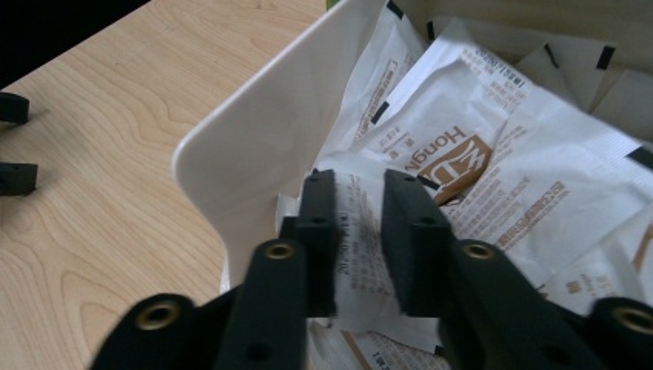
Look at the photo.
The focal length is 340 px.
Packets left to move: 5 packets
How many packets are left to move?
5 packets
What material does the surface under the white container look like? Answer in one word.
Wood
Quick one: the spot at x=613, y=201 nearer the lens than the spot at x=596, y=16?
yes
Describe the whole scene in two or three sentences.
A black two-fingered gripper reaches into a white container filled with white paper packets that have brown and black printing. The container rests on a light wood-grain surface. Two small black pieces show at the left edge, and the top left corner is dark.
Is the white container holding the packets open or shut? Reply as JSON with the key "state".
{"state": "open"}
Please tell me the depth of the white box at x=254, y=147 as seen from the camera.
104 mm
